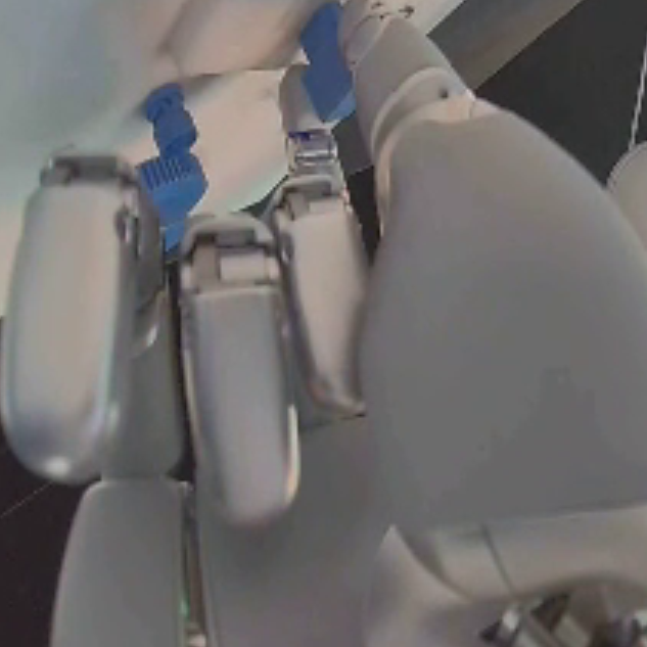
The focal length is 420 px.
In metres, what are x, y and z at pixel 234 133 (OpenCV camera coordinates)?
(-0.044, -0.070, 0.190)

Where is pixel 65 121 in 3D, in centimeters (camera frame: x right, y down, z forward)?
(-7.6, -4.0, 10.4)

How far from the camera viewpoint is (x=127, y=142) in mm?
137

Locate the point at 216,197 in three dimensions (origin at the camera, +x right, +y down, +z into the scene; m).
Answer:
(-0.071, -0.062, 0.264)

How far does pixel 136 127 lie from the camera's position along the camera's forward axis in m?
0.13

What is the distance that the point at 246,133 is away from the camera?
20.1 cm

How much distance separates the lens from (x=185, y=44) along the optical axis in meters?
0.10

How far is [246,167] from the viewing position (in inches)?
9.88

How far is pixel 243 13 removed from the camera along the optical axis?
100mm

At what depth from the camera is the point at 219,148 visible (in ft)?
0.65

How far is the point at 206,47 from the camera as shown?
104mm

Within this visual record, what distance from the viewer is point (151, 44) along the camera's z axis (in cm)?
9.8
